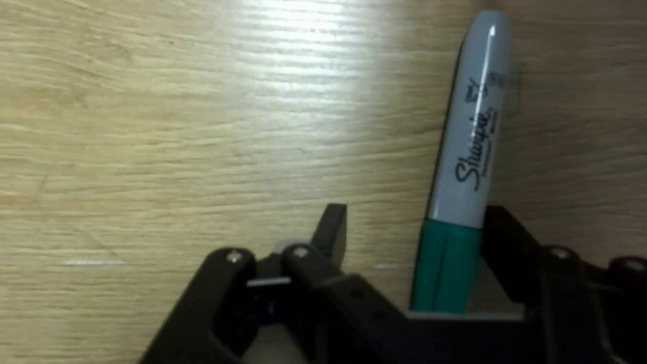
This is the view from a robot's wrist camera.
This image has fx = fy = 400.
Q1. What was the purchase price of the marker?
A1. The photo cannot show this.

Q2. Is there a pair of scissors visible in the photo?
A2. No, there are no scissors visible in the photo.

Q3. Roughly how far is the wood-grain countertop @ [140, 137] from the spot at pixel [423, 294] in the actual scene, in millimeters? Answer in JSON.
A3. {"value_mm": 137}

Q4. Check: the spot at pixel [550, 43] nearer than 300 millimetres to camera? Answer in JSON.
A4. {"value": true}

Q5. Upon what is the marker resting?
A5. On a wood-grain surface

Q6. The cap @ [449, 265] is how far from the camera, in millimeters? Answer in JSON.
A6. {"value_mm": 166}

